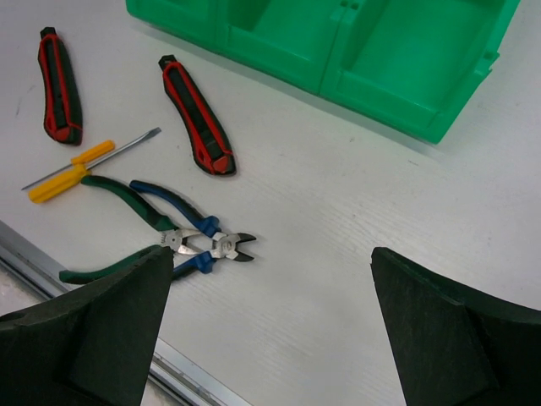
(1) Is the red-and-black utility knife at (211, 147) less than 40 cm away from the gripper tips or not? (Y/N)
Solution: Y
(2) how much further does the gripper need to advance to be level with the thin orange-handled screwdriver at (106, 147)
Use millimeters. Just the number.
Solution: 209
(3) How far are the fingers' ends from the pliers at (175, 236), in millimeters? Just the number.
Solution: 200
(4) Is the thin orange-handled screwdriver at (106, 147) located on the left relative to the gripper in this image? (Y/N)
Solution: Y
